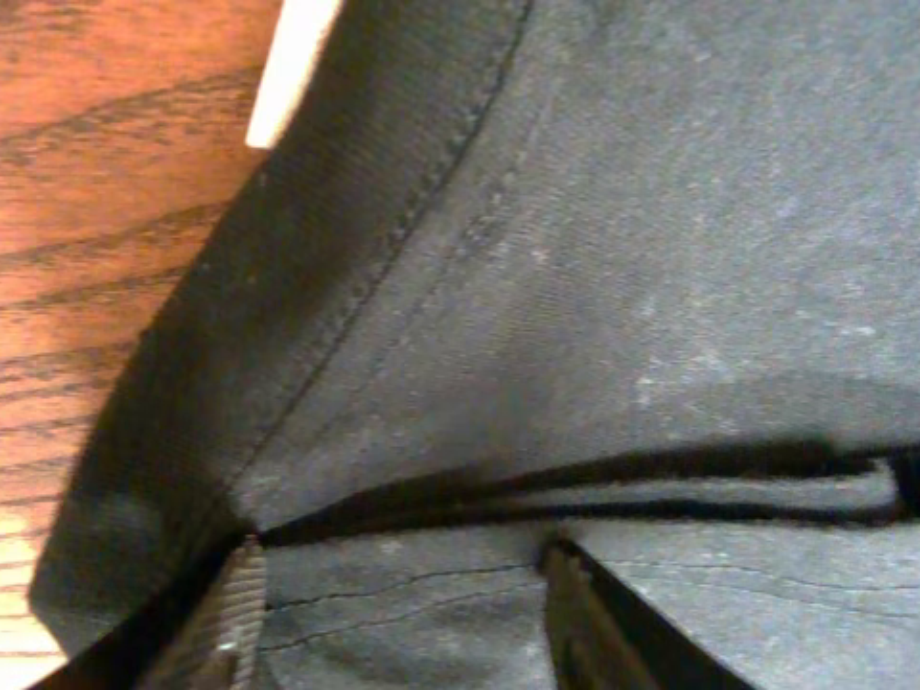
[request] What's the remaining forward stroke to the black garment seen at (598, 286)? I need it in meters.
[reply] 0.010 m
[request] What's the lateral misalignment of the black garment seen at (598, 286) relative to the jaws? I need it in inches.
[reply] right by 1.1 in
